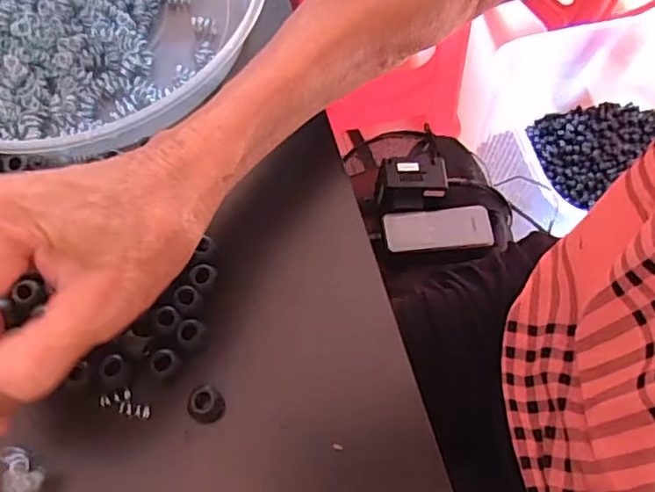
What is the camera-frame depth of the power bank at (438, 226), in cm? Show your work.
Edge pixels: (384, 233), (491, 225)
Real span across the view: about 13.0 cm
Span in the image = sqrt((491 - 384)^2 + (233 - 225)^2) = 107 px
Focal length: about 600 px
Depth = focal length * real span / span in the image = 600 * 13.0 / 107 = 72.9 cm
